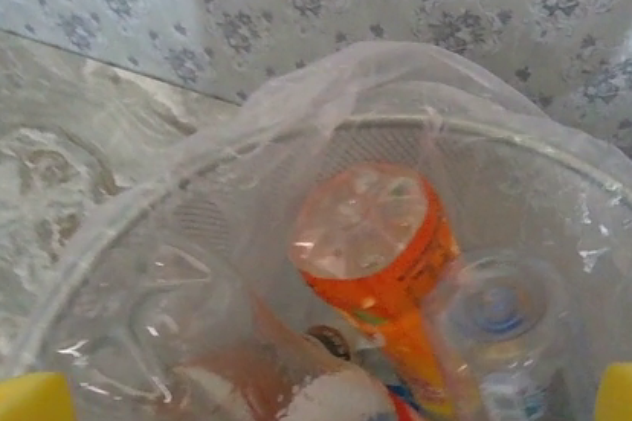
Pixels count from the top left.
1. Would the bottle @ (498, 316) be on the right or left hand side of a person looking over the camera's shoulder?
Right.
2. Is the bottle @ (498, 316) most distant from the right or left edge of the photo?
Left.
